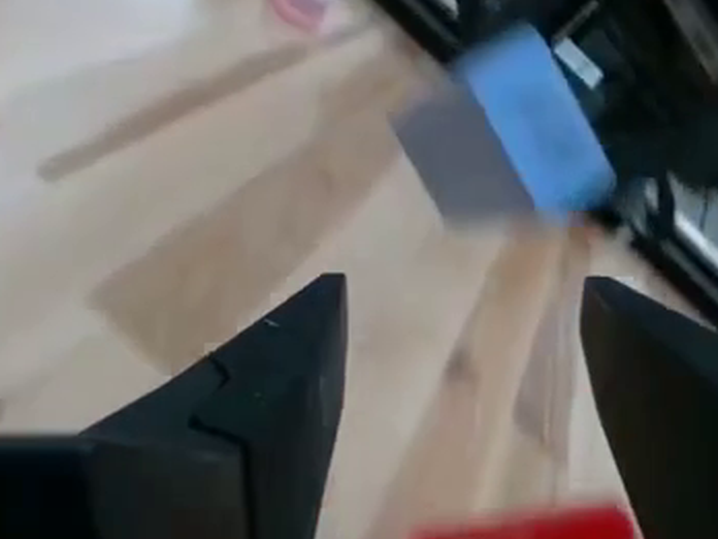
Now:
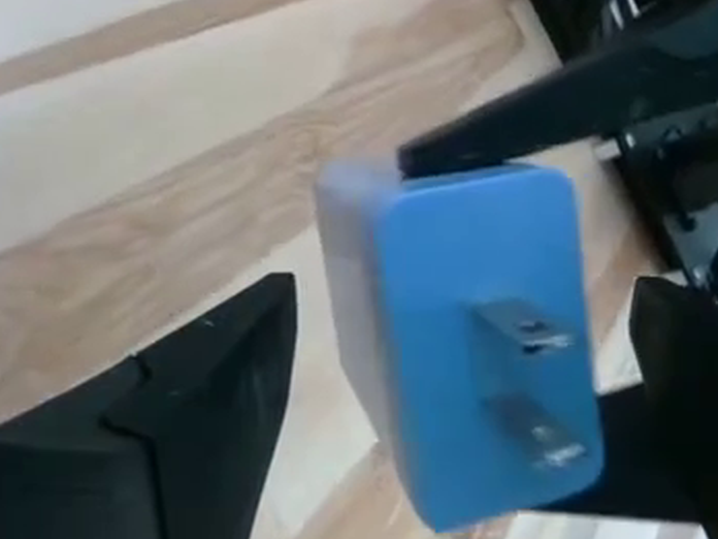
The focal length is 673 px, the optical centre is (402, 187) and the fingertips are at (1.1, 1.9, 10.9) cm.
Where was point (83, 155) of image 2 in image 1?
[167, 191]
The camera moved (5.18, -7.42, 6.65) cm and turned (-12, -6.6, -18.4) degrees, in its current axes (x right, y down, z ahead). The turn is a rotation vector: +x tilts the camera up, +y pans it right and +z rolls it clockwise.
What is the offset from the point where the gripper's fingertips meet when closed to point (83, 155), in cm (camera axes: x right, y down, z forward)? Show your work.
In image 1: (167, 191)
Lens distortion: small
Corrected for the turn = (167, 191) rotated by (12, 6.6, 18.4) degrees = (277, -10)
Disparity in x = 277 − 83 = 194 px
Pixels from centre = 277 − 402 = -125 px
Depth = (focal length × move right − pixels from centre × move ahead) / disparity = (673 × 5.18 − (-125) × 6.65) / 194 = (3486.14 − (-831.25)) / 194 = 4317.39 / 194 = 22.3 cm
Right of the camera = (x − centre x) × depth / focal length = (83 − 402) × 22.3 / 673 = -10.6 cm
Down from the camera = (y − centre y) × depth / focal length = (155 − 187) × 22.3 / 673 = -1.1 cm
Offset = (right, down, depth) − fingertips = (-10.6, -1.1, 22.3) − (1.1, 1.9, 10.9) = (-11.7, -3.0, 11.4) cm
Would closing now pinch that exact spot? no
